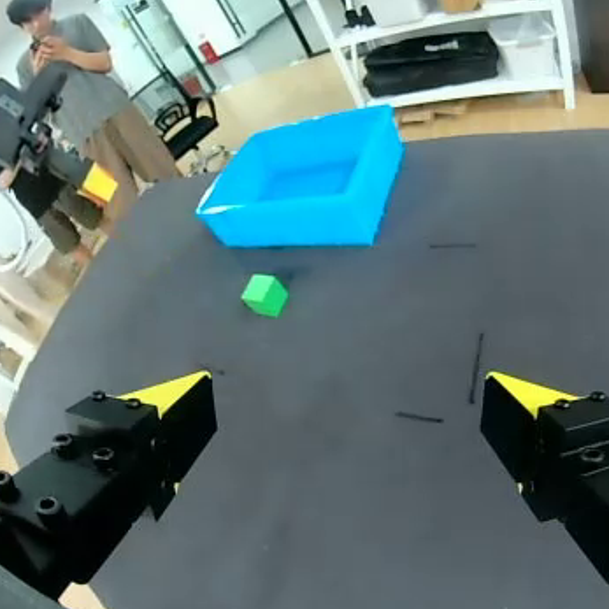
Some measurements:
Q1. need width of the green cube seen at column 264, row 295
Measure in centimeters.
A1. 4.6 cm

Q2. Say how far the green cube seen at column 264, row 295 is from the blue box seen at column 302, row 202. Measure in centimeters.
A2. I get 9.9 cm.

